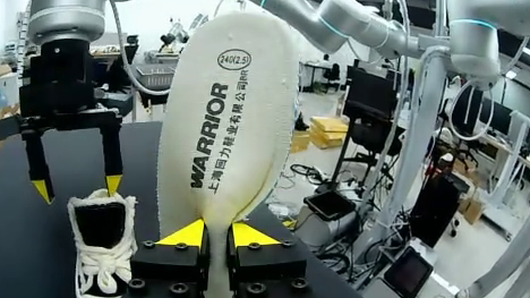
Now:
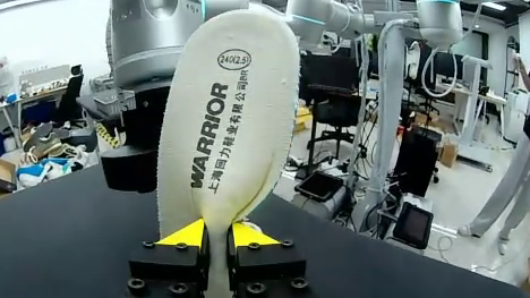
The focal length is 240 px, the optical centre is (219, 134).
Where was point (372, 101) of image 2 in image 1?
[405, 131]
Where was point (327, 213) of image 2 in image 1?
[328, 234]
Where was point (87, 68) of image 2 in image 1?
[144, 40]
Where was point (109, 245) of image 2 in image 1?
[85, 191]
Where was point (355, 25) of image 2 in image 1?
[394, 44]
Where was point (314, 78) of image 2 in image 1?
[357, 96]
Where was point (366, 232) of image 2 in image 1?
[361, 266]
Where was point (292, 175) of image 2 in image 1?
[313, 187]
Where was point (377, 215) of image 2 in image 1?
[378, 252]
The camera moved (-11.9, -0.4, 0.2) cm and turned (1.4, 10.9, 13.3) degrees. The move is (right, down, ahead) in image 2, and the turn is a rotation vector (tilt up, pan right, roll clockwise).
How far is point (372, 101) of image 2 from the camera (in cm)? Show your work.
In image 1: (405, 131)
Lens distortion: too large to triangulate
Depth: about 130.9 cm
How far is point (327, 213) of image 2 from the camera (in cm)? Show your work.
In image 1: (328, 234)
Lens distortion: too large to triangulate
Depth: about 108.0 cm
